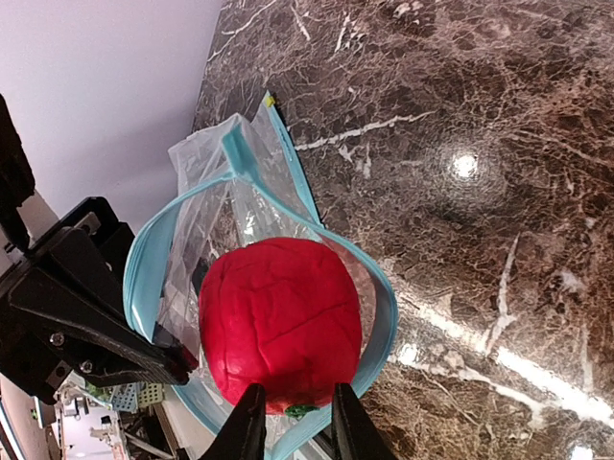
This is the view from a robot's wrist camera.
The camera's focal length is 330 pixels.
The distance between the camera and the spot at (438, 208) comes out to 7.6 inches.
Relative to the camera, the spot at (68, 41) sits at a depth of 18.1 inches.
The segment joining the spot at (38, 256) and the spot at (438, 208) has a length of 8.6 inches.
